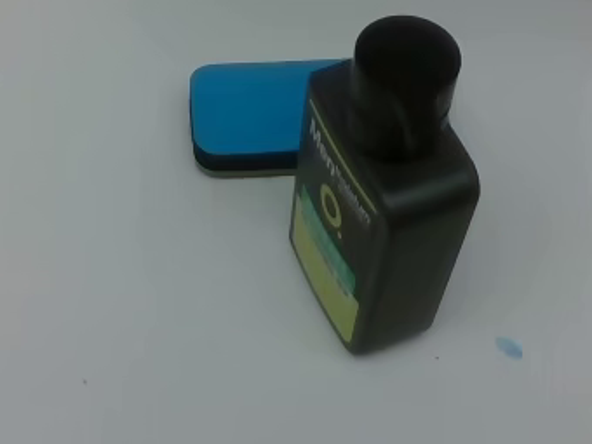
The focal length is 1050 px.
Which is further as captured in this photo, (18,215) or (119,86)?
(119,86)

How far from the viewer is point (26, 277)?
0.411 m

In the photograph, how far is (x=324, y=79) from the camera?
1.145ft

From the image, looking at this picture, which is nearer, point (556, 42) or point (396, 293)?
point (396, 293)

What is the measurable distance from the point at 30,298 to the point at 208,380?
76 mm

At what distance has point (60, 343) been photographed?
15.64 inches

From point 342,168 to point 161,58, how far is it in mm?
167

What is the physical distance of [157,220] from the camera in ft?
1.410

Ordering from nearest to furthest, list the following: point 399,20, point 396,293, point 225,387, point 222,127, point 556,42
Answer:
point 399,20 → point 396,293 → point 225,387 → point 222,127 → point 556,42

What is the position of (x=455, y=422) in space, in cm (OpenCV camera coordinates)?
(5.8, 7.3, 39.6)

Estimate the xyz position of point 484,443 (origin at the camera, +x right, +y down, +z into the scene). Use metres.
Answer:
(0.068, 0.080, 0.393)

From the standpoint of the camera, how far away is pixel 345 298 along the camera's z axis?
38.1cm

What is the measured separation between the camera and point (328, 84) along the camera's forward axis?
1.137 ft

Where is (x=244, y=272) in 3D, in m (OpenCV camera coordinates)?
(-0.020, 0.020, 0.421)

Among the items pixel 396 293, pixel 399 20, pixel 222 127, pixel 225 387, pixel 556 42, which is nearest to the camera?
pixel 399 20

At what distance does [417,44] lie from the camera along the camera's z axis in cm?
31.0

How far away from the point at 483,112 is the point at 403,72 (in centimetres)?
18.0

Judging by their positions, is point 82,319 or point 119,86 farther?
point 119,86

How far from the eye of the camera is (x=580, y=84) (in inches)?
19.31

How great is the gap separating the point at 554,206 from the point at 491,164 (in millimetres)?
31

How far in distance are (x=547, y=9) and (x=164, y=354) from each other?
0.844ft

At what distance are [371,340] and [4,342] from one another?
13.7cm

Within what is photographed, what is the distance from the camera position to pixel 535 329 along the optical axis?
0.420 meters
